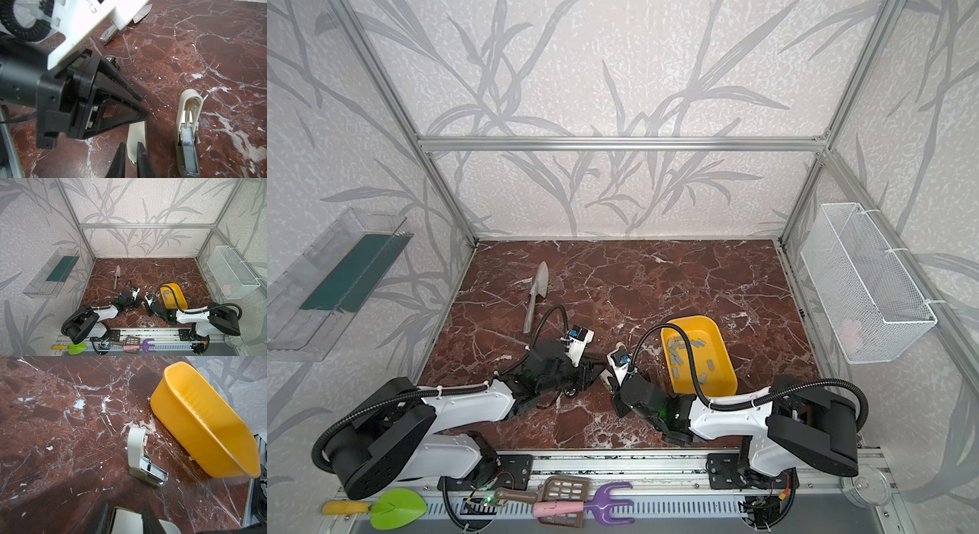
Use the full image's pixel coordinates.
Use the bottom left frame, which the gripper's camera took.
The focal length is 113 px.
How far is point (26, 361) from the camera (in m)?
0.170
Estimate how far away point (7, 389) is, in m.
0.144
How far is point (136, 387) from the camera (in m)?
0.260
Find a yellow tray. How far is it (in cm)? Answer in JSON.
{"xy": [191, 426], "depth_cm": 19.8}
